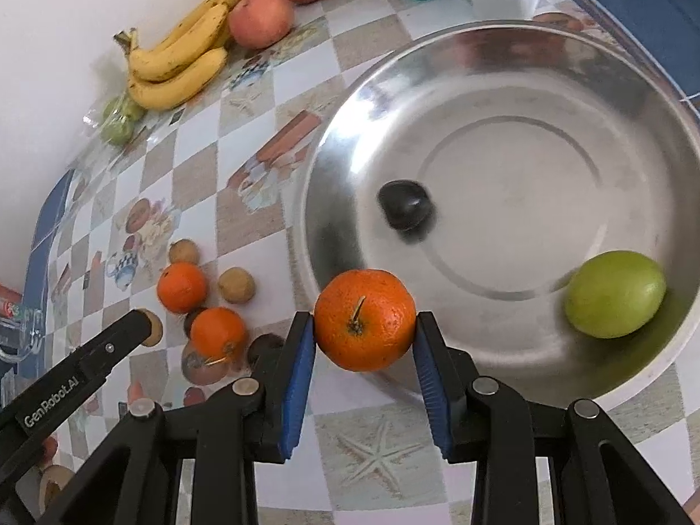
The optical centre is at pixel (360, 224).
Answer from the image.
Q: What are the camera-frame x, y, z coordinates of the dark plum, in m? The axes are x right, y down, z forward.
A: (0.024, -0.016, 0.181)
